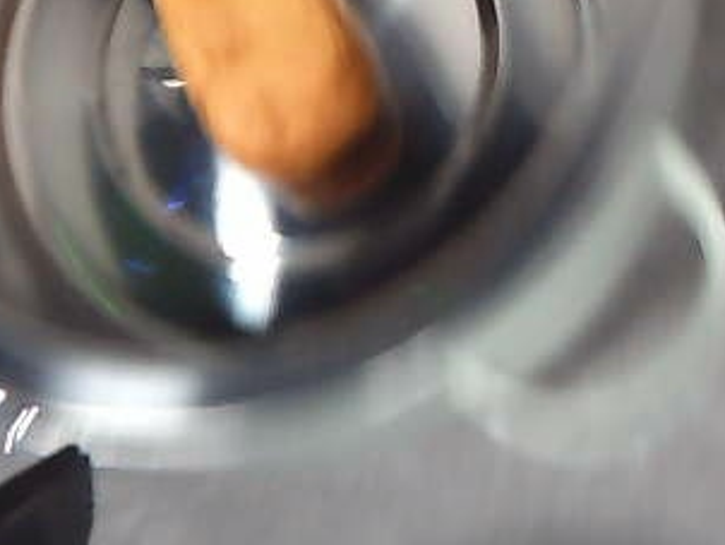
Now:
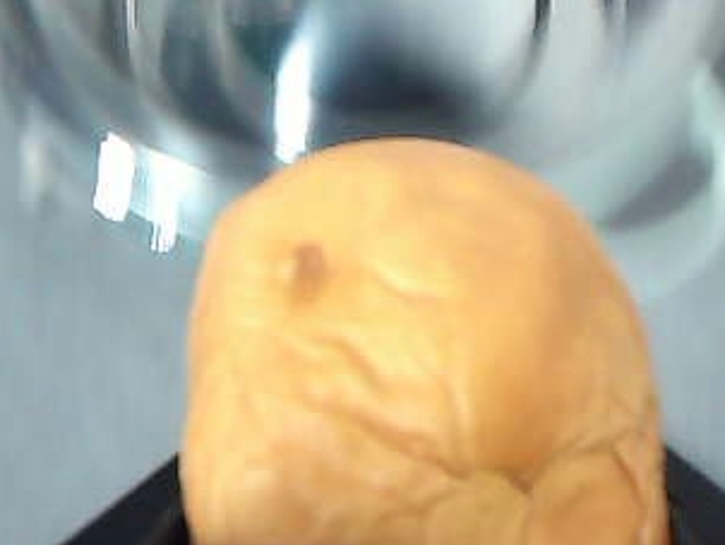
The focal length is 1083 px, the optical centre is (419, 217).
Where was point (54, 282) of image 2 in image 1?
out of view
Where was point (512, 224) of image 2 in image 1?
moved
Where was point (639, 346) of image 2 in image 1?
moved
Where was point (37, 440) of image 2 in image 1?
out of view
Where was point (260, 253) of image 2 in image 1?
moved
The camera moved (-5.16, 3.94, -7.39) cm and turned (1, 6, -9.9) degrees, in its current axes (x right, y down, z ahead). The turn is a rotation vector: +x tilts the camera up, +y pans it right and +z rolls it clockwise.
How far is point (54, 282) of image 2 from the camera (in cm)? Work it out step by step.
Match in image 1: out of view, so can't triangulate
Estimated depth ≈ 43.3 cm
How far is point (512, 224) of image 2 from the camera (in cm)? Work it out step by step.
Match in image 1: it moved, so can't triangulate
Estimated depth ≈ 10.6 cm
